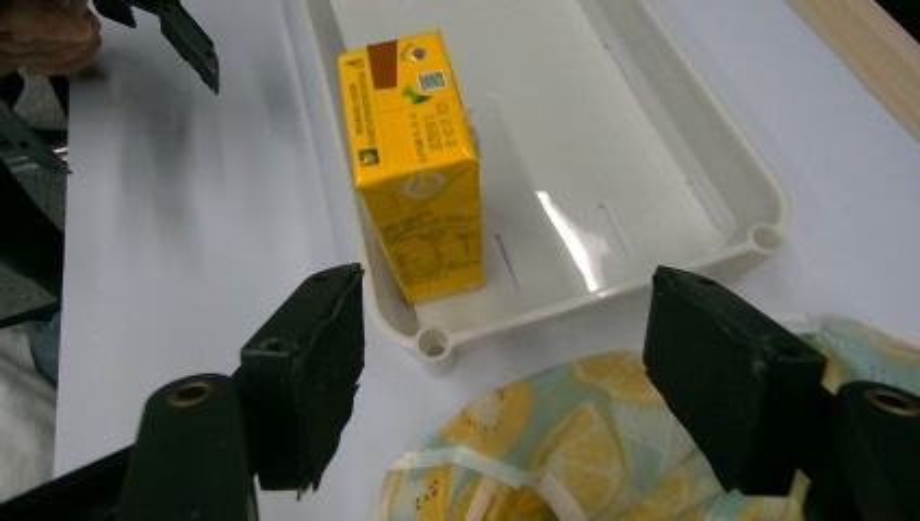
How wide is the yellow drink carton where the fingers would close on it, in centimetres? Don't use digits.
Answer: four centimetres
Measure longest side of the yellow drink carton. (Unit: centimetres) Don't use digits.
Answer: twelve centimetres
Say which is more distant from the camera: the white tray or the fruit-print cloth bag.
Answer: the white tray
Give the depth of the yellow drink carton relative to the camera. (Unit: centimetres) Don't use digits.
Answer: fifteen centimetres
